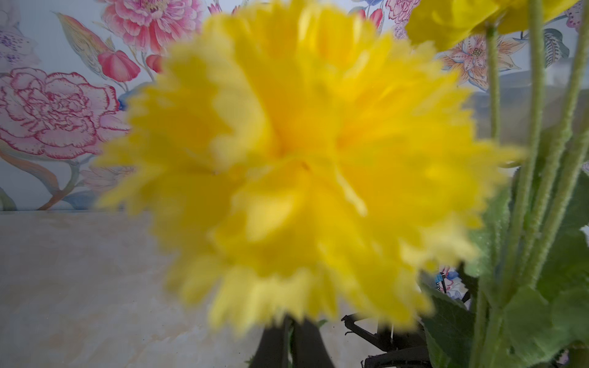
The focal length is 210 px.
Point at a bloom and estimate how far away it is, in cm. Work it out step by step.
Pixel: (60, 115)
Edges: (59, 158), (67, 74)
Span in the image = √((67 − 59)² + (158 − 74)²) = 84 px
Physical span ≈ 12.4 cm
Depth = focal length × physical span ÷ span in the image = 210 × 12.4 ÷ 84 = 31.0 cm
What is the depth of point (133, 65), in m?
0.297
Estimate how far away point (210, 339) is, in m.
0.327
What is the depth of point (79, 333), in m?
0.253
